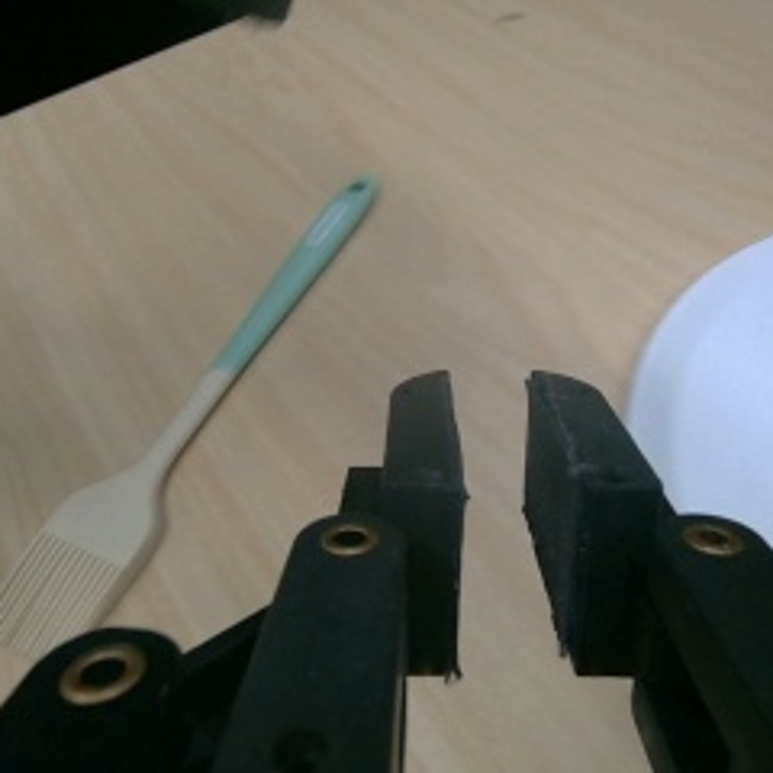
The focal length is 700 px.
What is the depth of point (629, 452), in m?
0.081
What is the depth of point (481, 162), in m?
0.294
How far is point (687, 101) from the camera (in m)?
0.308
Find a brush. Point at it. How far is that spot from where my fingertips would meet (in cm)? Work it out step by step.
Where the fingertips would meet: pixel (485, 426), depth ≈ 11.2 cm
Brush: pixel (117, 520), depth ≈ 19.8 cm
Ahead = object depth − fingertip depth = 19.8 − 11.2 = 8.6 cm
Right of the fingertips ≈ -9.8 cm
Down from the fingertips ≈ 3.2 cm
Straight-line distance = √(ahead² + right² + down²) = √(8.6² + (-9.8)² + 3.2²) = 13.4 cm
